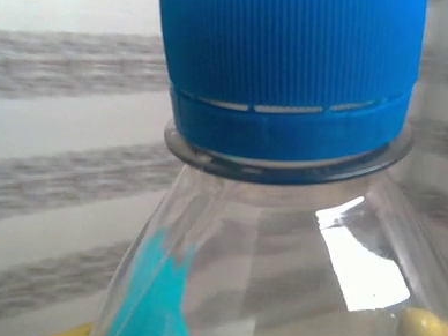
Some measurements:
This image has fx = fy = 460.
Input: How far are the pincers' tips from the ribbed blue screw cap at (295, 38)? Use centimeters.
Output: Approximately 6.0 centimeters.
